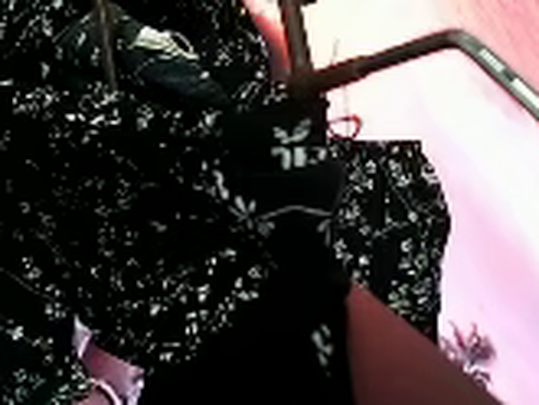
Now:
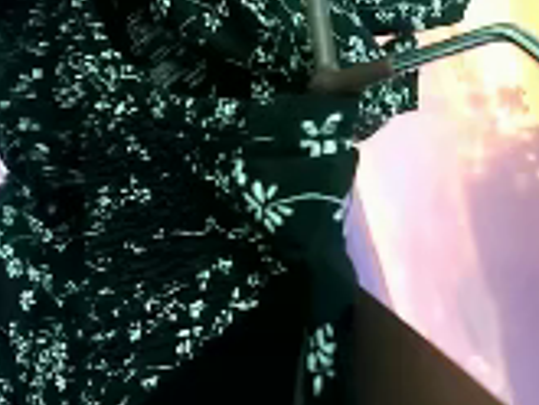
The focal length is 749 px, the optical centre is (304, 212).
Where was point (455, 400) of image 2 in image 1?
on the gripper
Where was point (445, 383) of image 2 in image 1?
on the gripper
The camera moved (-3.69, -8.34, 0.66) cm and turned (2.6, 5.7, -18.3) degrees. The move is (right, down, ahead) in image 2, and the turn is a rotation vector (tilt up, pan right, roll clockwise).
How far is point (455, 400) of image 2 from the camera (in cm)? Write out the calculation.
Match in image 1: it moves with the camera, so can't triangulate
Depth by eye ≈ 10.7 cm
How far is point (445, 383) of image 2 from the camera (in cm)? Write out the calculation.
Match in image 1: it moves with the camera, so can't triangulate
Depth by eye ≈ 11.2 cm
